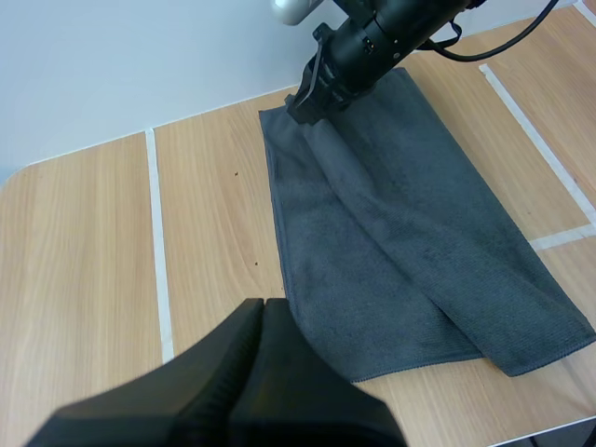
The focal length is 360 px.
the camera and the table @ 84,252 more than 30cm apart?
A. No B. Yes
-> B
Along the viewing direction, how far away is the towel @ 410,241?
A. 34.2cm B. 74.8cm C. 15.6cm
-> A
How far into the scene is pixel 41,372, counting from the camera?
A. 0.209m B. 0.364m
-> B
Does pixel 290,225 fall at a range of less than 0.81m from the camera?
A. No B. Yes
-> B
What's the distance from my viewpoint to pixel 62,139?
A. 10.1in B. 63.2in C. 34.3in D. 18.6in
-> D
